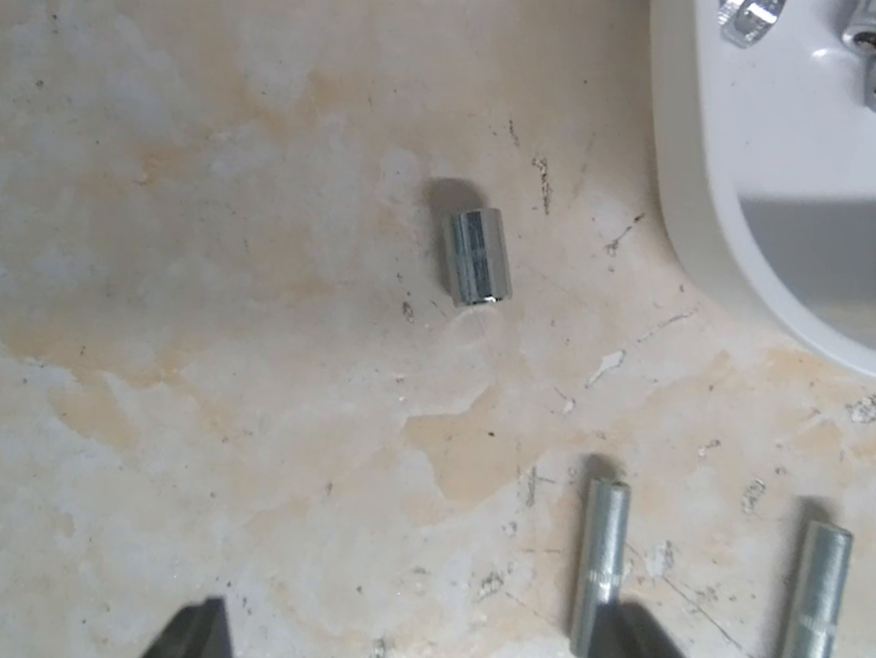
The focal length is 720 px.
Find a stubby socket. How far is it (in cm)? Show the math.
Pixel: (475, 257)
Opposite edges: (468, 208), (479, 304)
Apparent span = √((479 − 468)² + (304 − 208)²) = 97 px
True span ≈ 2.6 cm
Depth = focal length × true span / apparent span = 720 × 2.6 / 97 = 19.3 cm
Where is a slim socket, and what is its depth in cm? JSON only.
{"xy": [601, 543], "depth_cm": 20.4}
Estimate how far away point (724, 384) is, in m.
0.217
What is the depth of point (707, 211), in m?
0.162
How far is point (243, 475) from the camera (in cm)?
21.2
